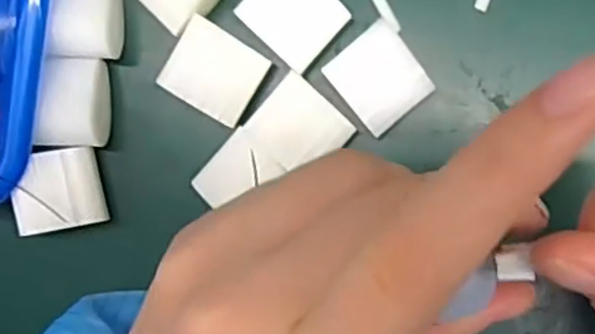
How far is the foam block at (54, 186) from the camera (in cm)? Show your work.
Opposite edges: (11, 201), (102, 184)
Real size ≈ 3.9 cm
Size in the image = sqrt((102 - 11)^2 + (201 - 184)^2) = 93 px
Focal length ≈ 720 px
Depth = focal length * real size / size in the image = 720 * 3.9 / 93 = 30.2 cm
